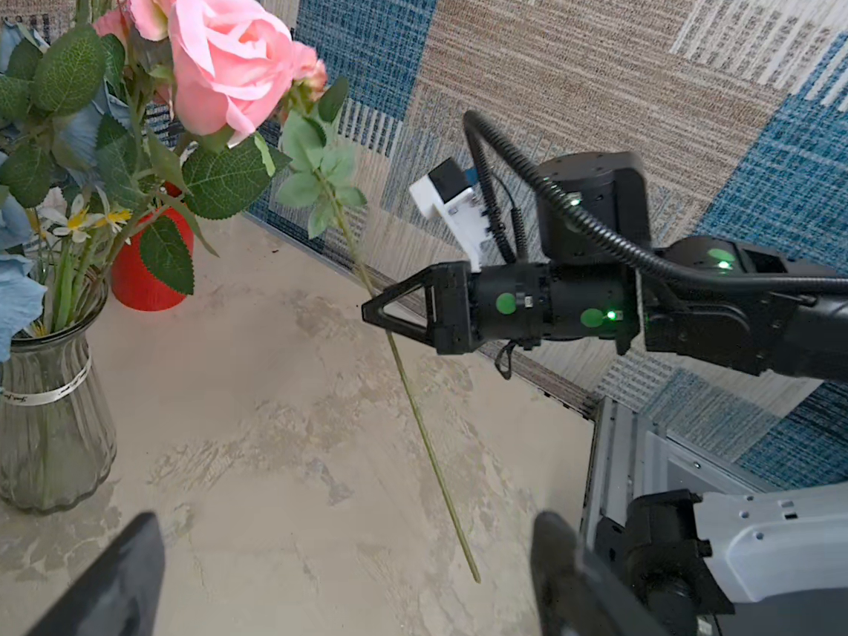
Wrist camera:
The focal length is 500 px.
Operator: Would moving the gripper 40 cm in its pointing direction leave it still before the vase near <48, 426>?
Robot: No
Operator: Could you work out how far sideways the hand must move to line up with the vase near <48, 426>, in centimetres? Just the number. Use signs: + is right.
Robot: -24.2
